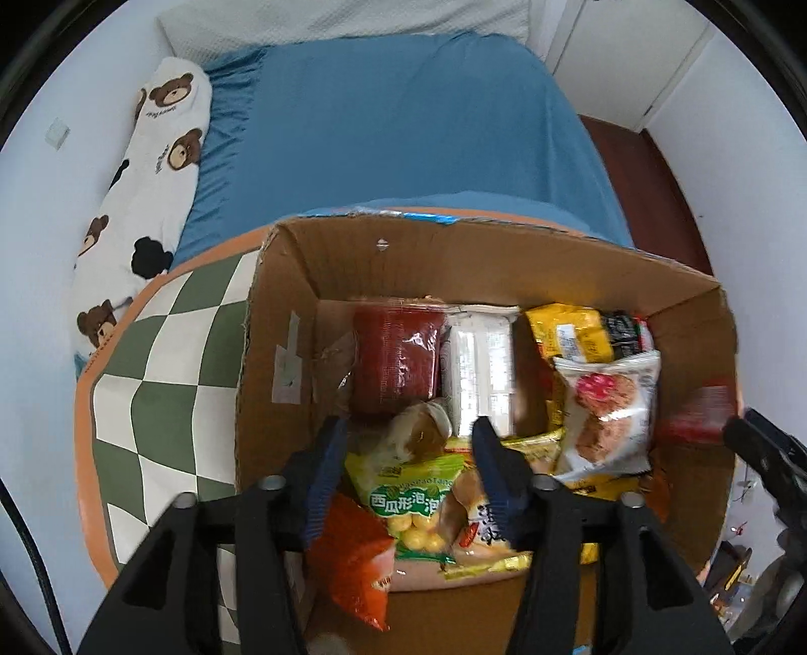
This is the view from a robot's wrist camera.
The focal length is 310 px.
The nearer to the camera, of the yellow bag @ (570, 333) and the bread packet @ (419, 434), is the bread packet.
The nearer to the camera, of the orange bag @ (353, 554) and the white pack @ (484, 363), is the orange bag.
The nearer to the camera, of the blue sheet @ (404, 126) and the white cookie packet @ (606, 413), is the white cookie packet.
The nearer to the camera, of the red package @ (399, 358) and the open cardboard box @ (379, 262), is the open cardboard box.
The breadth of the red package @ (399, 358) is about 5cm.
